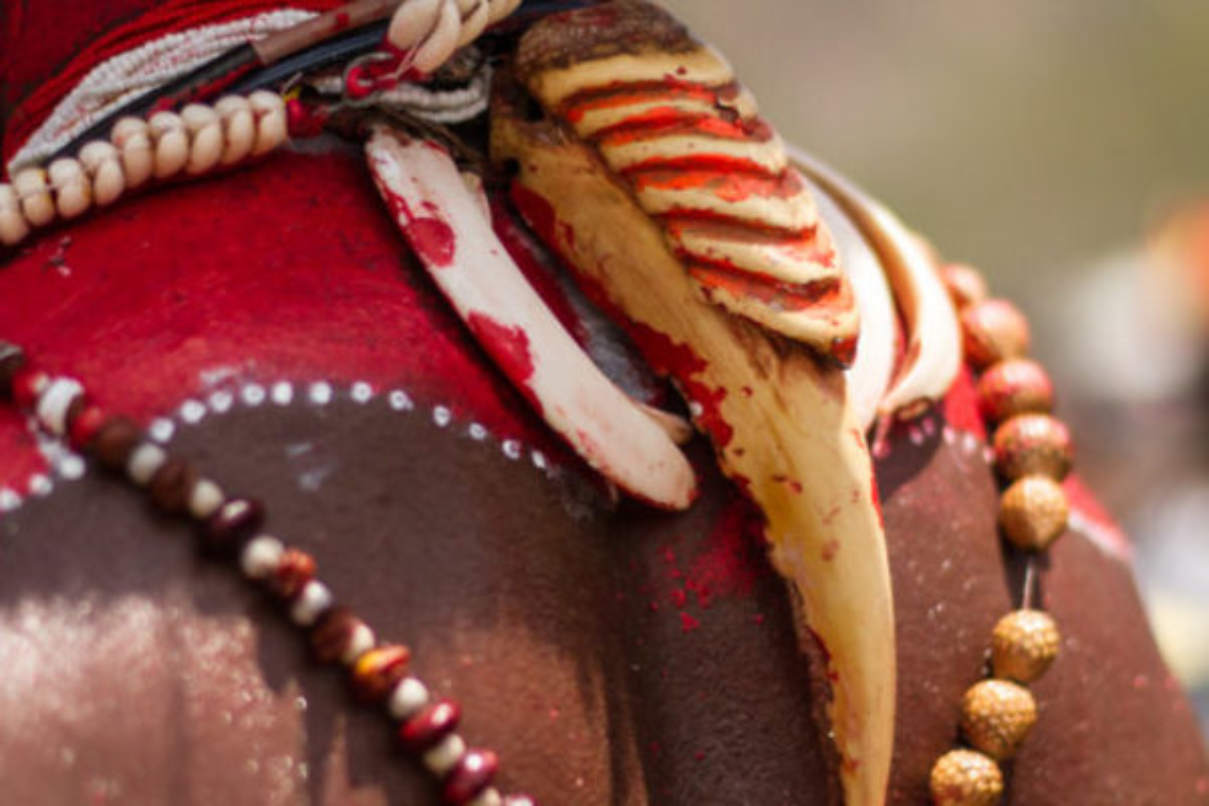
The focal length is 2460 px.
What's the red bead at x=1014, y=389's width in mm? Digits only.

18

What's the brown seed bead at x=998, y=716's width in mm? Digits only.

16

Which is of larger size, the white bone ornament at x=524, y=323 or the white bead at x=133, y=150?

white bone ornament

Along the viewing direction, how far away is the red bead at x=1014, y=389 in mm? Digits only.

575

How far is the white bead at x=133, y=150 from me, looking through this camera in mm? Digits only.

481

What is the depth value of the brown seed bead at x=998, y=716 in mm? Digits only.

523

